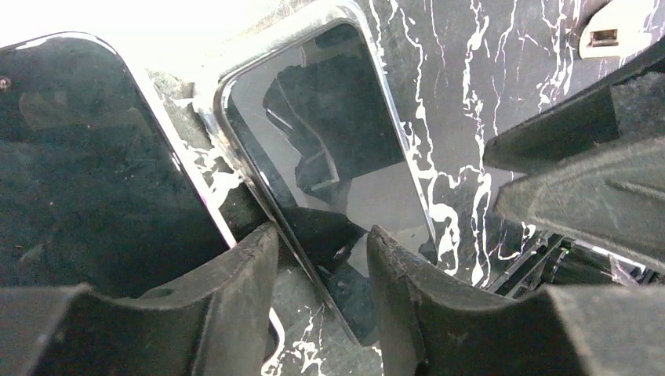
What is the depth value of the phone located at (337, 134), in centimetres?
About 14.2 centimetres from the camera.

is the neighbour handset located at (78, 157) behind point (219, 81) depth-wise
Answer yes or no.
no

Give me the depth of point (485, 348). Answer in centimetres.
Depth: 4.4 centimetres.

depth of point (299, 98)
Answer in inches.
Roughly 5.1 inches.

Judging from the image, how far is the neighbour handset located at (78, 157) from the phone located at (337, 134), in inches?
Best guess: 3.5 inches.

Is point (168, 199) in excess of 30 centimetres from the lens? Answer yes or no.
no

